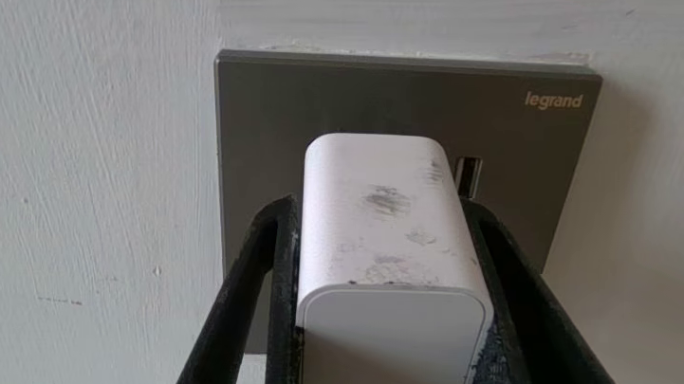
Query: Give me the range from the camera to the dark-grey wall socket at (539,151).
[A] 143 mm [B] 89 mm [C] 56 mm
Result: A
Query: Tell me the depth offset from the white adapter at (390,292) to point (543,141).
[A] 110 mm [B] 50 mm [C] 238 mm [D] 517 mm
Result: B
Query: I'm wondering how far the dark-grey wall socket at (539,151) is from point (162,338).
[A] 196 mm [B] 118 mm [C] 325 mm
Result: B
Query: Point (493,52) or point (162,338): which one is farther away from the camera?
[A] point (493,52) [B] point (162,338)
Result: B
